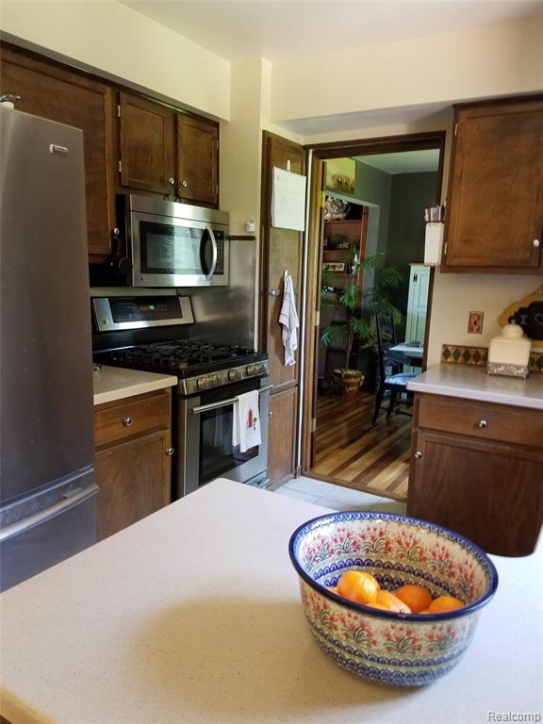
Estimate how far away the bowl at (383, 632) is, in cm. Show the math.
Endpoints: (299, 587), (497, 587)
True span: about 27.8 cm
Apparent span = 497 - 299 = 198 px
Focal length: about 540 px
Depth = focal length * true span / apparent span = 540 * 27.8 / 198 = 75.8 cm
